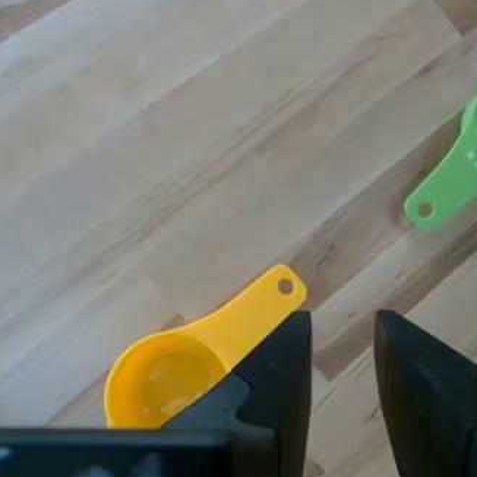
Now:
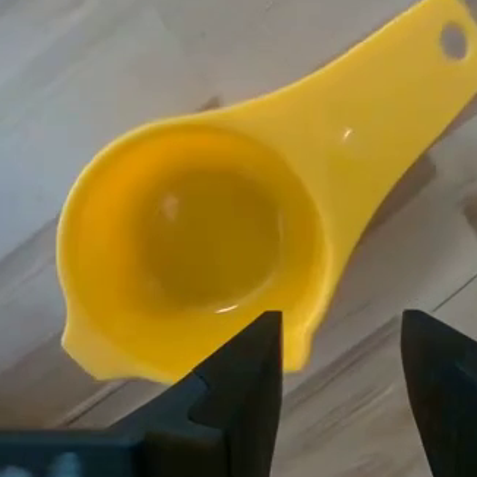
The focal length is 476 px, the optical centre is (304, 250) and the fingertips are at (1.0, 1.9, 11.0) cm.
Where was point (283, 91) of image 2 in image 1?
[207, 317]
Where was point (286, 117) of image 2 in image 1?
[209, 328]
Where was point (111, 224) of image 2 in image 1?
[129, 382]
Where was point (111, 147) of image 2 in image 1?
[131, 348]
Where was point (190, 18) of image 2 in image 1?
[166, 279]
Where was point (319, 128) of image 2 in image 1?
[223, 331]
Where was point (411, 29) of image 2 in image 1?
[265, 284]
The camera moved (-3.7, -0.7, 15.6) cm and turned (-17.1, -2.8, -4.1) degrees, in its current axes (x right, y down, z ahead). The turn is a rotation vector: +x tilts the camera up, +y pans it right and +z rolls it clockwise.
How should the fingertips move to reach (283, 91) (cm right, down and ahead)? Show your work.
Match in image 1: (207, 317)
Lens distortion: small
With the camera's turn undone = (207, 317) rotated by (17.1, 2.8, 4.1) degrees = (231, 168)
Shift in y = 168 − 91 = 77 px
Pixels from centre = 168 − 250 = -82 px
Depth = (focal length × move down − pixels from centre × move ahead) ÷ shift = (476 × (-0.7) − (-82) × 15.6) ÷ 77 = (-333.2 − (-1279.2)) ÷ 77 = 946 ÷ 77 = 12.3 cm
Right of the camera = (x − centre x) × depth ÷ focal length = (283 − 304) × 12.3 ÷ 476 = -0.5 cm
Down from the camera = (y − centre y) × depth ÷ focal length = (91 − 250) × 12.3 ÷ 476 = -4.1 cm
From the fingertips = (right, down, depth) − fingertips = (-0.5, -4.1, 12.3) − (1.0, 1.9, 11.0) = (-1.5, -6.0, 1.3) cm
Between the fingers? no
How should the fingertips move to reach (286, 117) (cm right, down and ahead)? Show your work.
Match in image 1: (209, 328)
Lens distortion: small
With the camera's turn undone = (209, 328) rotated by (17.1, 2.8, 4.1) degrees = (233, 179)
Shift in y = 179 − 117 = 62 px
Pixels from centre = 179 − 250 = -71 px
Depth = (focal length × move down − pixels from centre × move ahead) ÷ shift = (476 × (-0.7) − (-71) × 15.6) ÷ 62 = (-333.2 − (-1107.6)) ÷ 62 = 774.4 ÷ 62 = 12.5 cm
Right of the camera = (x − centre x) × depth ÷ focal length = (286 − 304) × 12.5 ÷ 476 = -0.5 cm
Down from the camera = (y − centre y) × depth ÷ focal length = (117 − 250) × 12.5 ÷ 476 = -3.5 cm
From the fingertips = (right, down, depth) − fingertips = (-0.5, -3.5, 12.5) − (1.0, 1.9, 11.0) = (-1.5, -5.4, 1.5) cm
Between the fingers? no
